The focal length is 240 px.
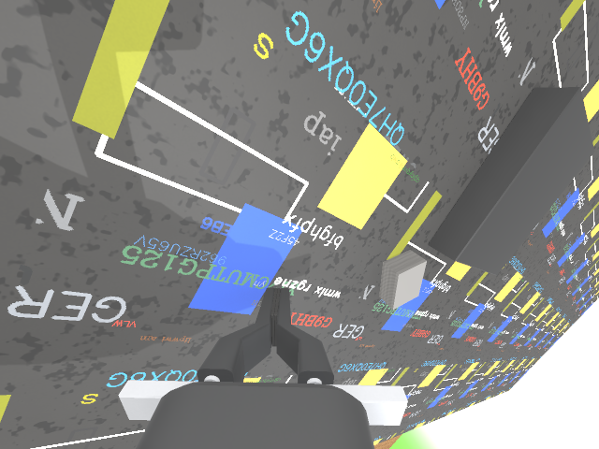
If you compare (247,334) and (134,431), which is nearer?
(247,334)

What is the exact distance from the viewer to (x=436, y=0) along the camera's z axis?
10.7cm

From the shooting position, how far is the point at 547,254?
1.196 feet

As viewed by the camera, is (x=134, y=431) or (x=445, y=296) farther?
(x=445, y=296)

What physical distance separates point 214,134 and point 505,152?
19.6cm

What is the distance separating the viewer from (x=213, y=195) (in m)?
0.103

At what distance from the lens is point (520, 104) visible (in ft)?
0.552

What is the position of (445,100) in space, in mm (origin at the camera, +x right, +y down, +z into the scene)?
(84, -71, 136)

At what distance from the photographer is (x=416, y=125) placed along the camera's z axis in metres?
0.135

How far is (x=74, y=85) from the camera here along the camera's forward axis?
0.070 m

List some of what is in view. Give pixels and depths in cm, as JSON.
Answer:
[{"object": "block", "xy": [401, 279], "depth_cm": 17.4}, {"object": "box", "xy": [518, 180], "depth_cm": 16.4}]

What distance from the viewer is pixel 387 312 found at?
222 mm

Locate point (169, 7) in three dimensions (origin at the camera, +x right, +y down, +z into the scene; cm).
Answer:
(-3.9, -6.6, 7.2)

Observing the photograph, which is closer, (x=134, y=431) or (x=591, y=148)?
(x=134, y=431)

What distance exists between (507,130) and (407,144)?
0.096 metres

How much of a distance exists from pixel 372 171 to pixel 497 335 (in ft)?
1.759

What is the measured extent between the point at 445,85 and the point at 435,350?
1.134 feet

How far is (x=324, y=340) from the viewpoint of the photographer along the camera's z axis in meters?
0.195
